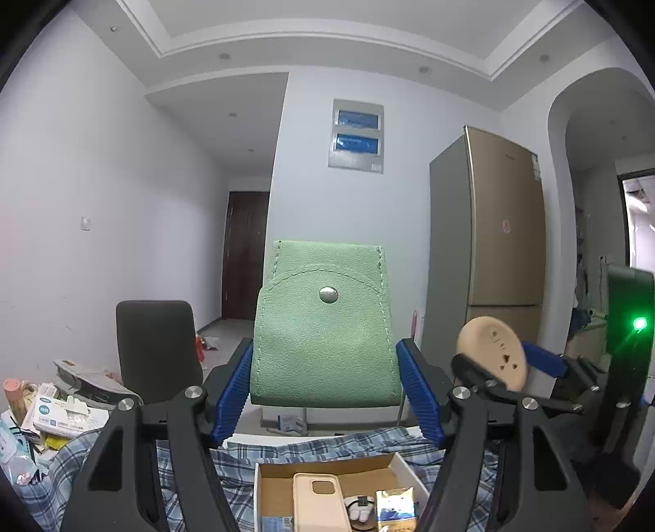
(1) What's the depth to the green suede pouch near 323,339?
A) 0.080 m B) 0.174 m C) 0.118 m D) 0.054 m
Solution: C
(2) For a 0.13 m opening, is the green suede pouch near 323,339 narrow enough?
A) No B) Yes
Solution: B
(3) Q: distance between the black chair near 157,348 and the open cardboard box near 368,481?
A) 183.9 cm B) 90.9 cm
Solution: B
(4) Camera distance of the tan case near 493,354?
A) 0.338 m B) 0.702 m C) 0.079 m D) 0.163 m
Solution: D
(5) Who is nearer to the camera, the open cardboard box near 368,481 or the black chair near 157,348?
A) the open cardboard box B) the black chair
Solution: A
